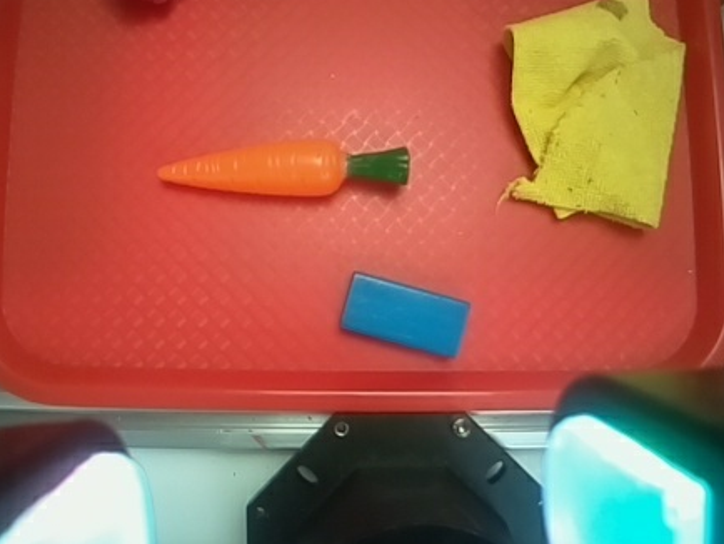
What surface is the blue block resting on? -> It is resting on a red tray with a textured surface.
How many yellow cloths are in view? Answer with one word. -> One
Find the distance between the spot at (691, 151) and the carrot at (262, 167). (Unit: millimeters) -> Estimated: 234 millimeters.
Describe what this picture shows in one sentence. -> A toy carrot, a blue block and a worn yellow cloth lie on a red tray, with parts of a gripper at the bottom edge.
